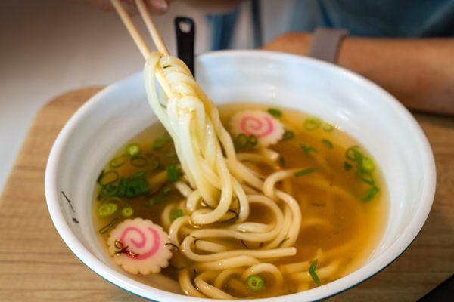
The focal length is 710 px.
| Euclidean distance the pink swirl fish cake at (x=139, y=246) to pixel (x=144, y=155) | 8 cm |
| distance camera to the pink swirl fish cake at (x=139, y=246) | 41 cm |
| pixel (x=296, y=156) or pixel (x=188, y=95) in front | Pixel (x=188, y=95) |
